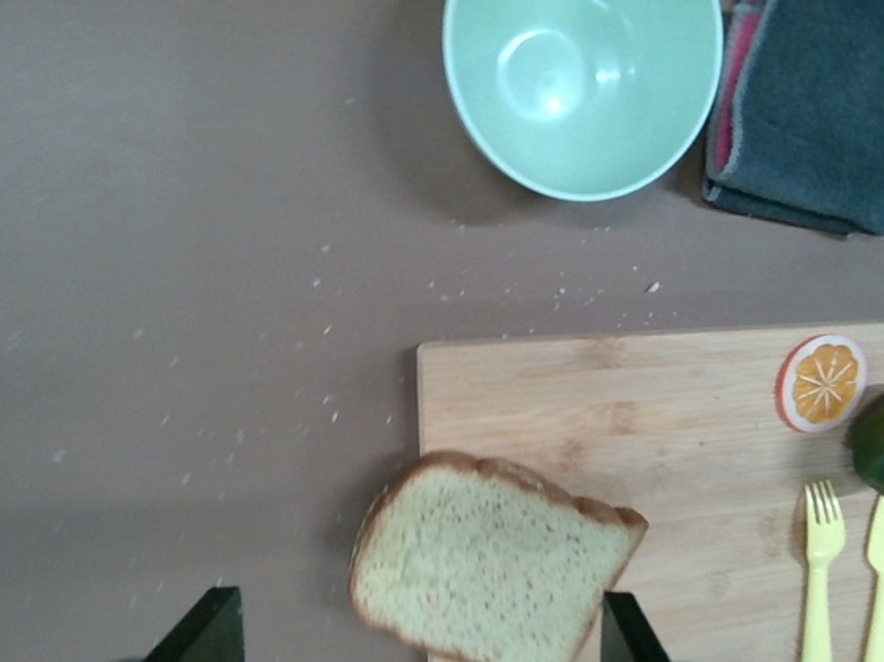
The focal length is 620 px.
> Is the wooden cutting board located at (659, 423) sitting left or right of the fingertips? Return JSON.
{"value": "right"}
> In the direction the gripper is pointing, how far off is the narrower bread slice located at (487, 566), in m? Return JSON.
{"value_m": 0.148}
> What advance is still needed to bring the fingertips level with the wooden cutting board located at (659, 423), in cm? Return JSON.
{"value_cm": 17.8}
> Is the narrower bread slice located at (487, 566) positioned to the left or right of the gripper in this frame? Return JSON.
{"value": "right"}
